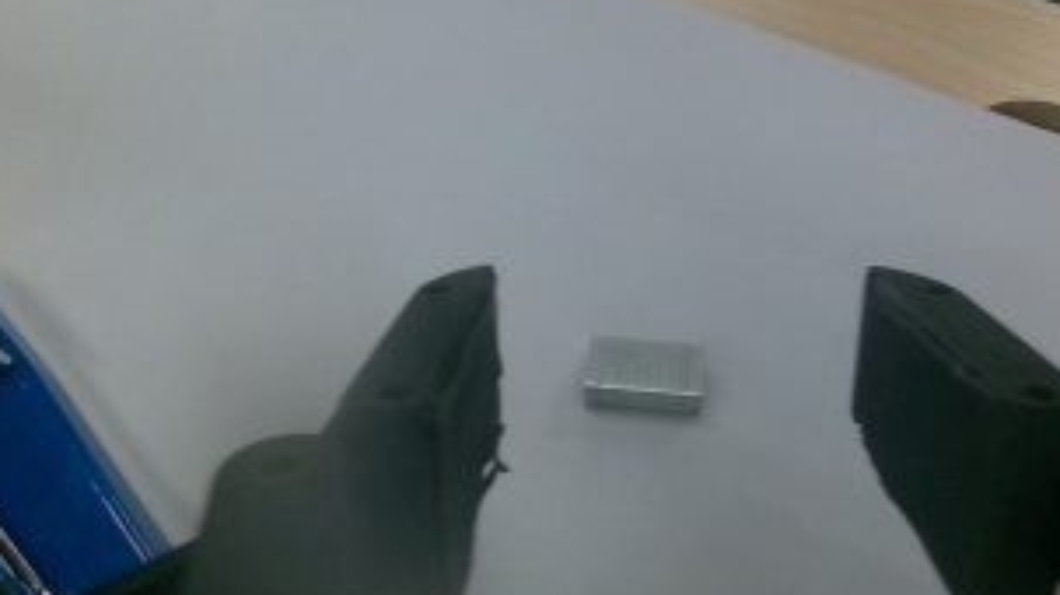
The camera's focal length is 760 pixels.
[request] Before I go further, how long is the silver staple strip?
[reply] Approx. 24 millimetres
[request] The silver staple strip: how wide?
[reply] Approx. 14 millimetres
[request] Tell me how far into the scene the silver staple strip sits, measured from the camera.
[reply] Approx. 155 millimetres
